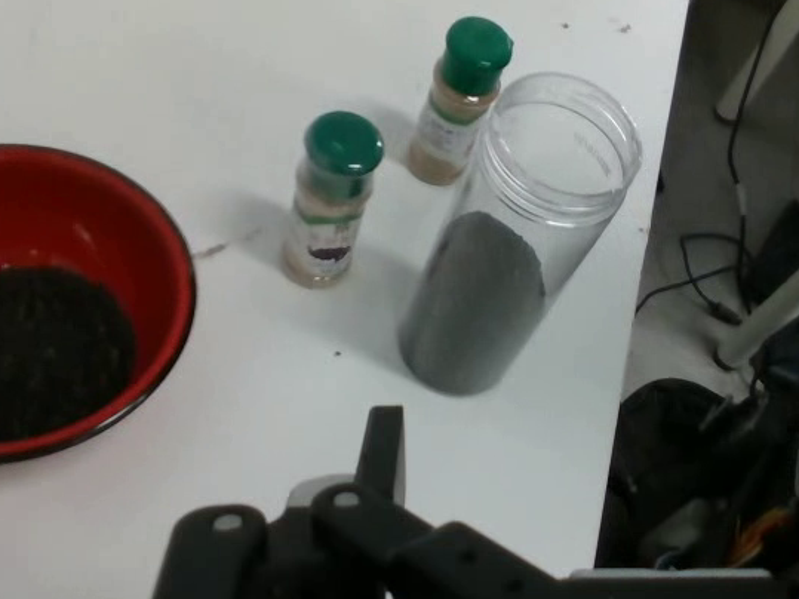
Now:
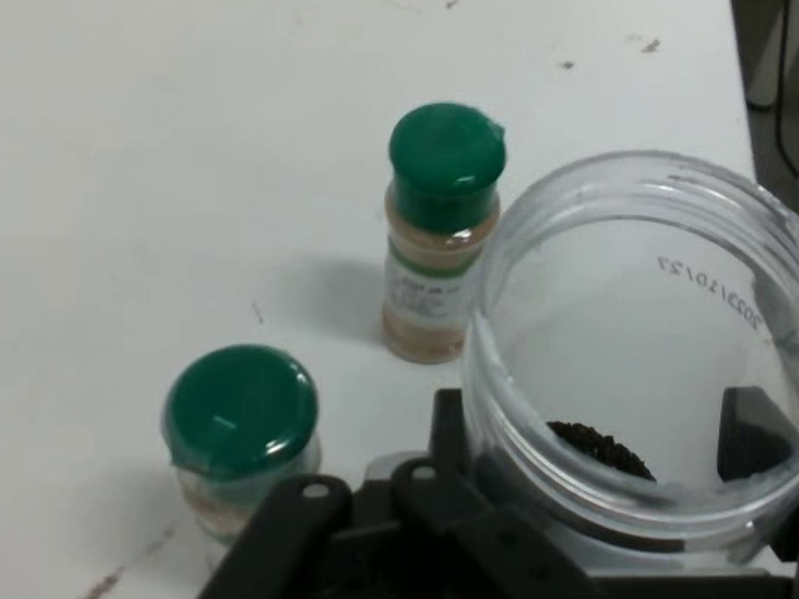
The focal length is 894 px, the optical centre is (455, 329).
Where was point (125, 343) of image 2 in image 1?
[246, 120]
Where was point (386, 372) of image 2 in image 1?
[403, 182]
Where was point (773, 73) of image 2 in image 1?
[739, 92]
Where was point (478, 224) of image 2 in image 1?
[484, 95]
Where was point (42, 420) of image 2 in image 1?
[191, 151]
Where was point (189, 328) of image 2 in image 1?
[287, 123]
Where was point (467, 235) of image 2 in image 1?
[476, 100]
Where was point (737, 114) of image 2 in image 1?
[667, 88]
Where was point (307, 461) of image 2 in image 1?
[367, 184]
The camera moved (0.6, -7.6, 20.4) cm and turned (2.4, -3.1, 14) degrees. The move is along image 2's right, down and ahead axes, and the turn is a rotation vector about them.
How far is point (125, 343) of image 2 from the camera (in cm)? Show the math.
Same point in image 1: (246, 120)
Lens distortion: small
Corrected for the turn = (246, 120) rotated by (-2.4, 3.1, -14) degrees = (259, 211)
Disparity in x = 259 - 125 = 134 px
Pixels from centre = 259 - 455 = -196 px
Depth = (focal length × move right - pixels from centre × move ahead) / disparity = (894 × 0.6 - (-196) × 20.4) / 134 = (536.4 - (-3998.4)) / 134 = 4534.8 / 134 = 33.8 cm
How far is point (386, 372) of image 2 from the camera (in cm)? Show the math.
Same point in image 1: (403, 182)
Lens distortion: small
Corrected for the turn = (403, 182) rotated by (-2.4, 3.1, -14) degrees = (422, 231)
Disparity in y = 231 - 372 = -141 px
Pixels from centre = 231 - 329 = -98 px
Depth = (focal length × move down - pixels from centre × move ahead) / disparity = (894 × (-7.6) - (-98) × 20.4) / (-141) = (-6794.4 - (-1999.2)) / (-141) = -4795.2 / (-141) = 34.0 cm
